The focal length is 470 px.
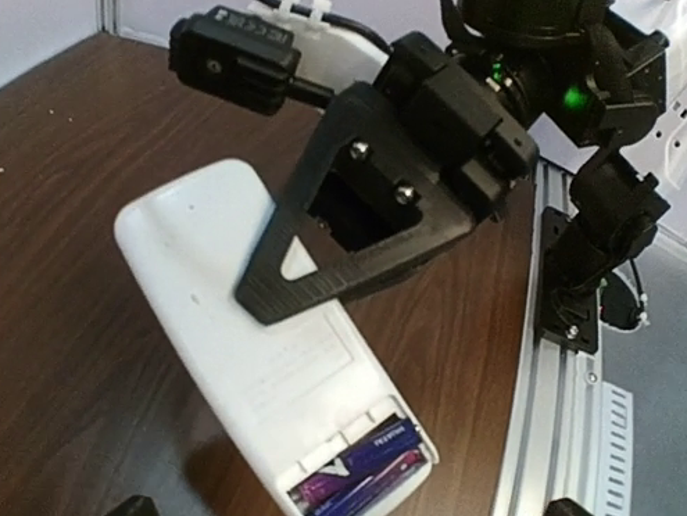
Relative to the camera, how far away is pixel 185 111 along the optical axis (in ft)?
1.680

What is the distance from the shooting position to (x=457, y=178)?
15.0cm

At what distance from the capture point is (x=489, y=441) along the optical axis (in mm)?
319

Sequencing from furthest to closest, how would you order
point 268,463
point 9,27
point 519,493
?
1. point 9,27
2. point 519,493
3. point 268,463

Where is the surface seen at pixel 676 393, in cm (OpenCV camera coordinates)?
(34.5, 13.4, 38.4)

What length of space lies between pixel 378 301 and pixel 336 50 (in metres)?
0.243

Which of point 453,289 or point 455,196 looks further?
point 453,289

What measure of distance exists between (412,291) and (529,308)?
4.72 inches

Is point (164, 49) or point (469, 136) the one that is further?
point (164, 49)

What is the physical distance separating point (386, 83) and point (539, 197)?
17.88 inches

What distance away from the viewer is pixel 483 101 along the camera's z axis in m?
0.146

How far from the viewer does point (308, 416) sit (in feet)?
0.446

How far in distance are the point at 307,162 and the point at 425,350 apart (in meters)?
0.250

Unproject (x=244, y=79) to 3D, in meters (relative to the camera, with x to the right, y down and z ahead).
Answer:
(-0.039, -0.072, 0.177)

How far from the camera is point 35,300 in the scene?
0.313 metres

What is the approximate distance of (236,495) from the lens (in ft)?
0.847

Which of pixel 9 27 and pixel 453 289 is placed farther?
pixel 9 27

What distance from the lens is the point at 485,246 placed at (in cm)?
46.5

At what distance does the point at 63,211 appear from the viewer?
1.234ft

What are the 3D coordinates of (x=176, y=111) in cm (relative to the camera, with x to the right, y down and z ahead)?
(-19.5, -17.4, 51.1)

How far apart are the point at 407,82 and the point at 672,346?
0.467 m

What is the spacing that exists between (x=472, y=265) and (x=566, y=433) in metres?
0.182

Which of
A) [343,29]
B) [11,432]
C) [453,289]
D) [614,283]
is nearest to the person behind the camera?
[343,29]
